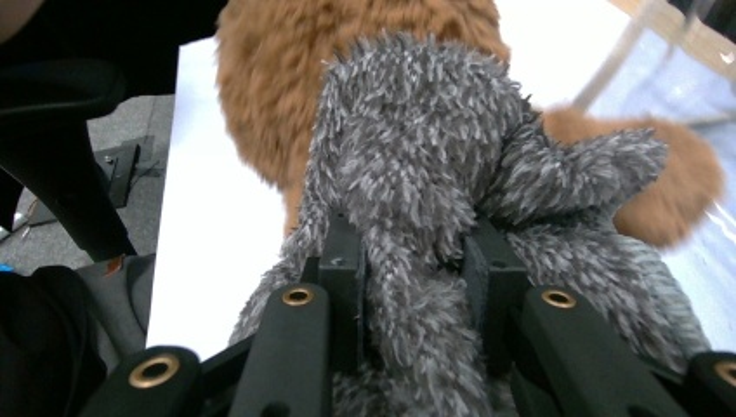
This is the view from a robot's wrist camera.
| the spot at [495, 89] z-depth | 3.9 inches |
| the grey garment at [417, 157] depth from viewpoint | 3.6 inches |
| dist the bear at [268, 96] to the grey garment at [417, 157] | 4.0 inches |
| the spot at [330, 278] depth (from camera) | 3.0 inches |
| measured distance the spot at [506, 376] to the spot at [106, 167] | 62.3 inches |
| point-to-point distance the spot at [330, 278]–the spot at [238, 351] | 0.8 inches |
